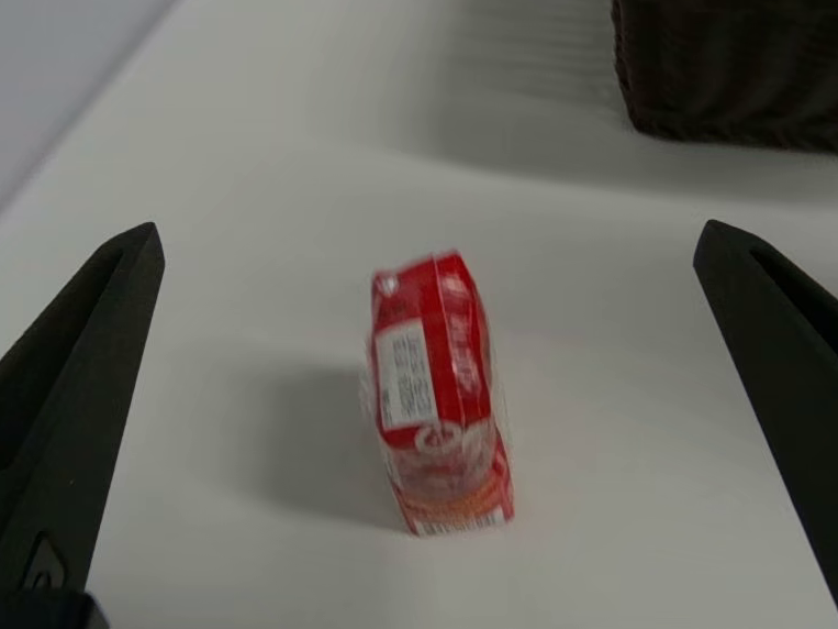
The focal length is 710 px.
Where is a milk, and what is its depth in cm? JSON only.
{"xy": [437, 388], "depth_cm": 16.9}
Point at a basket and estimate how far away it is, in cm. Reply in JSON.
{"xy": [814, 79], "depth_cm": 25.4}
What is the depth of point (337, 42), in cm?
39.2
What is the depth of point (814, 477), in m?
0.090
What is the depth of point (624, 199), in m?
0.301
